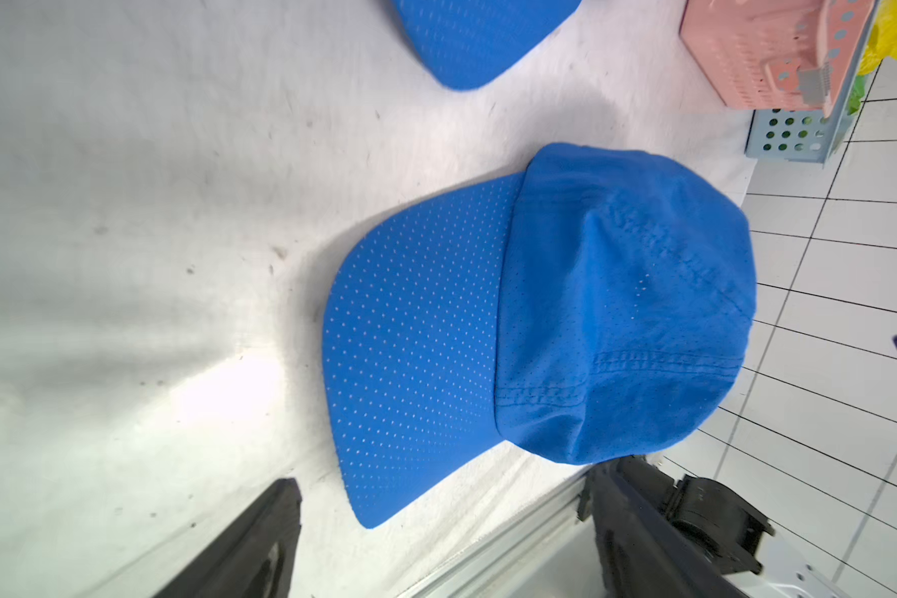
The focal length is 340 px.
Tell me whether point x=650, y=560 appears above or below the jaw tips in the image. In the image, point x=650, y=560 is below the jaw tips.
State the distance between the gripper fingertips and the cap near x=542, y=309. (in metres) Close to 0.104 m.
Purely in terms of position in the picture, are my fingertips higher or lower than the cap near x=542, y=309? In the picture, the fingertips appear lower than the cap near x=542, y=309.
